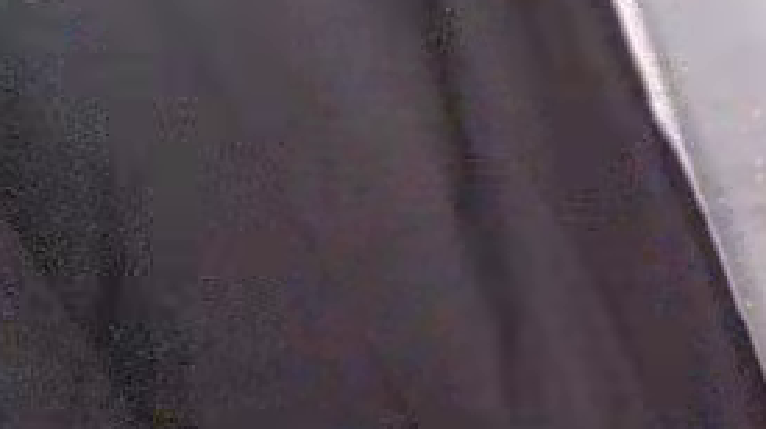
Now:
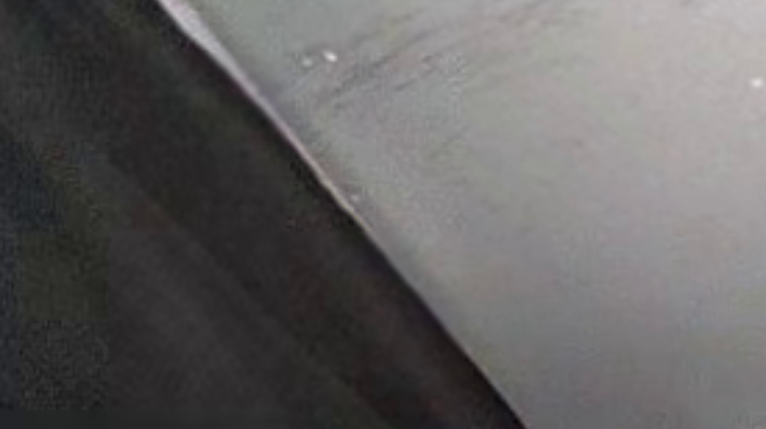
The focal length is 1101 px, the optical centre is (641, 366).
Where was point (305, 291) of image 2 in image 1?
[679, 376]
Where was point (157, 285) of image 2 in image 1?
[557, 335]
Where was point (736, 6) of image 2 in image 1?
out of view
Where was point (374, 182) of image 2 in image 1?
out of view
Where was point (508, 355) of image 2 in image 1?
out of view
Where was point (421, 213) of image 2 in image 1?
out of view
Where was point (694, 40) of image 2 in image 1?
out of view
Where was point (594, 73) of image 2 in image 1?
out of view
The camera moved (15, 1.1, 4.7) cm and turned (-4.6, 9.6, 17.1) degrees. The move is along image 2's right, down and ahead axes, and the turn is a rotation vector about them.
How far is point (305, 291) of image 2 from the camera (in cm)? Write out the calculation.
Same point in image 1: (679, 376)
Lens distortion: small
Without the rotation = (679, 376) rotated by (4.6, -9.6, -17.1) degrees = (484, 304)
Parallax in x = 484 − 305 = 179 px
Pixels from centre = 484 − 641 = -157 px
Depth = (focal length × move right − pixels from centre × move ahead) ÷ parallax = (1101 × 15 − (-157) × 4.7) ÷ 179 = (16515 − (-737.9)) ÷ 179 = 17252.9 ÷ 179 = 96.4 cm
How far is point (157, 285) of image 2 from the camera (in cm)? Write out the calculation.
Same point in image 1: (557, 335)
Lens distortion: small
Without the rotation = (557, 335) rotated by (4.6, -9.6, -17.1) degrees = (350, 300)
Parallax in x = 350 − 157 = 193 px
Pixels from centre = 350 − 641 = -291 px
Depth = (focal length × move right − pixels from centre × move ahead) ÷ parallax = (1101 × 15 − (-291) × 4.7) ÷ 193 = (16515 − (-1367.7)) ÷ 193 = 17882.7 ÷ 193 = 92.7 cm
